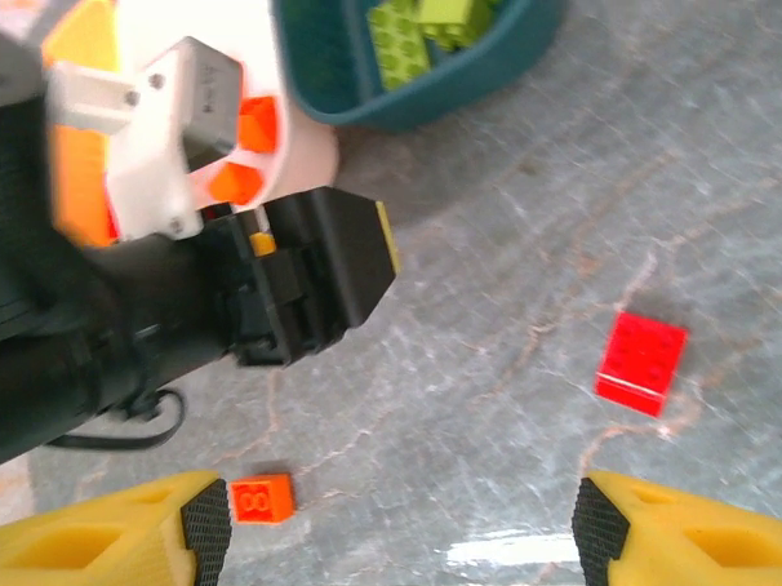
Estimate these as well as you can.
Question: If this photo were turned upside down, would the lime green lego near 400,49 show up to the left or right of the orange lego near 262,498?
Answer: left

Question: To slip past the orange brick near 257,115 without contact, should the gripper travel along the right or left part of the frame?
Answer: right

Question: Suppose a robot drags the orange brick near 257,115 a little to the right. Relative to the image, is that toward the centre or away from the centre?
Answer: toward the centre

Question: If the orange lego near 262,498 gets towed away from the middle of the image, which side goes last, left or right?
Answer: right

